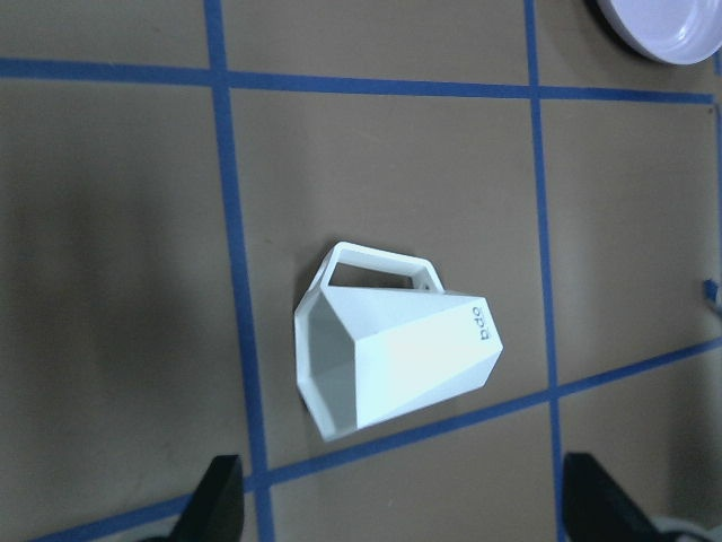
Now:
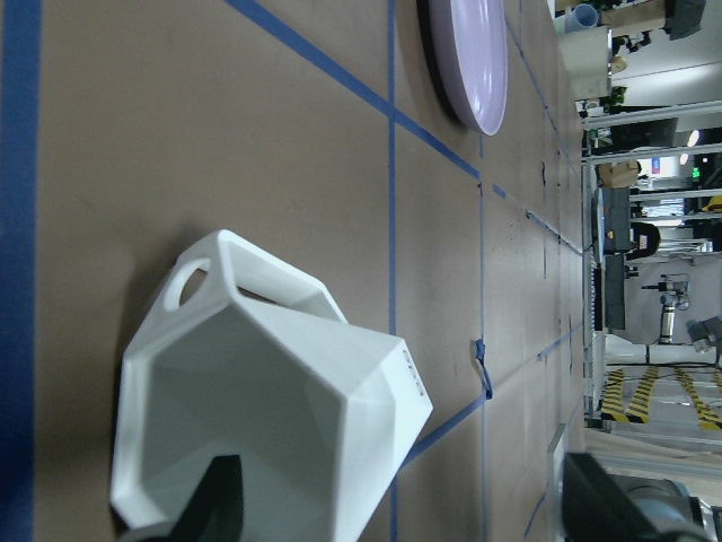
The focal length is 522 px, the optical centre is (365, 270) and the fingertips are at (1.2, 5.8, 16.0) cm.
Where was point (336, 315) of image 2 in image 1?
[433, 283]
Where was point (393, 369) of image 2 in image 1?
[443, 322]
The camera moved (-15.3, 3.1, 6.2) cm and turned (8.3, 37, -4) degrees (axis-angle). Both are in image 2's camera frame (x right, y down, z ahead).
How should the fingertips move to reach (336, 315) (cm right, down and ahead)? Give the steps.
Same point in image 1: (433, 283)
Lens distortion: small
With the camera's turn undone = (433, 283) rotated by (-8.3, -37, 4) degrees = (62, 362)
Parallax in x = 62 − 336 = -274 px
Pixels from centre = 62 − 365 = -303 px
Depth = (focal length × move right − pixels from centre × move ahead) / parallax = (522 × (-15.3) − (-303) × 6.2) / (-274) = (-7986.6 − (-1878.6)) / (-274) = -6108 / (-274) = 22.3 cm
Right of the camera = (x − centre x) × depth / focal length = (336 − 365) × 22.3 / 522 = -1.2 cm
Down from the camera = (y − centre y) × depth / focal length = (315 − 270) × 22.3 / 522 = 1.9 cm
From the fingertips = (right, down, depth) − fingertips = (-1.2, 1.9, 22.3) − (1.2, 5.8, 16.0) = (-2.4, -3.9, 6.3) cm
Between the fingers? no
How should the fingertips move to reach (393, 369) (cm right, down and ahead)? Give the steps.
Same point in image 1: (443, 322)
Lens distortion: small
With the camera's turn undone = (443, 322) rotated by (-8.3, -37, 4) degrees = (70, 408)
Parallax in x = 70 − 393 = -323 px
Pixels from centre = 70 − 365 = -295 px
Depth = (focal length × move right − pixels from centre × move ahead) / parallax = (522 × (-15.3) − (-295) × 6.2) / (-323) = (-7986.6 − (-1829)) / (-323) = -6157.6 / (-323) = 19.1 cm
Right of the camera = (x − centre x) × depth / focal length = (393 − 365) × 19.1 / 522 = 1.0 cm
Down from the camera = (y − centre y) × depth / focal length = (369 − 270) × 19.1 / 522 = 3.6 cm
From the fingertips = (right, down, depth) − fingertips = (1.0, 3.6, 19.1) − (1.2, 5.8, 16.0) = (-0.2, -2.2, 3.1) cm
Between the fingers? no
